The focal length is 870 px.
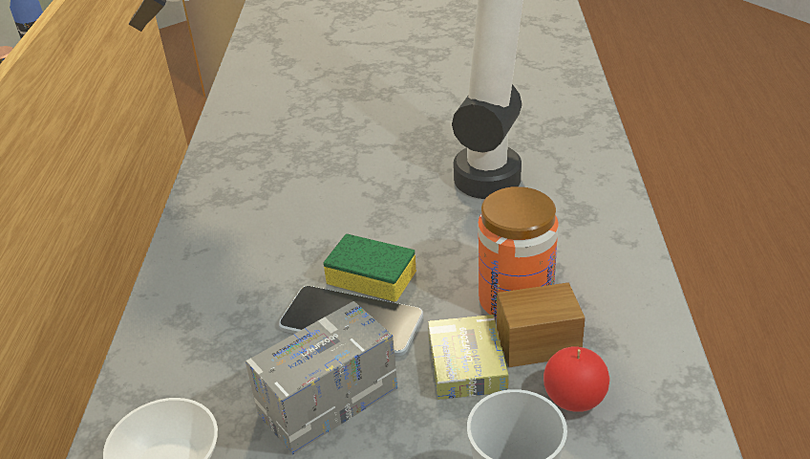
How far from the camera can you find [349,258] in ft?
3.29

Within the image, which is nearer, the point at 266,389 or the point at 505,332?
the point at 266,389

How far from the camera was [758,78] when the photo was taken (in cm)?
317.6

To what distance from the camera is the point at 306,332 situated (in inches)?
33.36

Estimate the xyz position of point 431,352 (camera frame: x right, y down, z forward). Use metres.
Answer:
(0.028, 0.129, 0.914)

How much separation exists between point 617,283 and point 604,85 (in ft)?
1.54

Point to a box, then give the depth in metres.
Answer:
(323, 376), 0.801 metres

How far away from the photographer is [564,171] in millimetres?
1177

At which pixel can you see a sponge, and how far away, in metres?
(370, 267), 0.988 metres

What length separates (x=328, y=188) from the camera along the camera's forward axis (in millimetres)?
1177

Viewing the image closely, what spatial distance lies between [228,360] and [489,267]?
29.7 cm

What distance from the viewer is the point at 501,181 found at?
1.12 meters

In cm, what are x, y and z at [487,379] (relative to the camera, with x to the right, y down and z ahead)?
(8.2, 14.8, 85.8)

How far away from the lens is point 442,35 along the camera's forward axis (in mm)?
1532

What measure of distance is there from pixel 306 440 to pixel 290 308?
7.50 inches

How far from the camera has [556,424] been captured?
0.73 metres

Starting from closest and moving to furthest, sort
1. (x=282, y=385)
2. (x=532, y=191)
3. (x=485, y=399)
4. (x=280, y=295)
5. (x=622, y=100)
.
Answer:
(x=485, y=399), (x=282, y=385), (x=532, y=191), (x=280, y=295), (x=622, y=100)

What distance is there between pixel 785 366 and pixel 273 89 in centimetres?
141.9

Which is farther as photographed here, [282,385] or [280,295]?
[280,295]
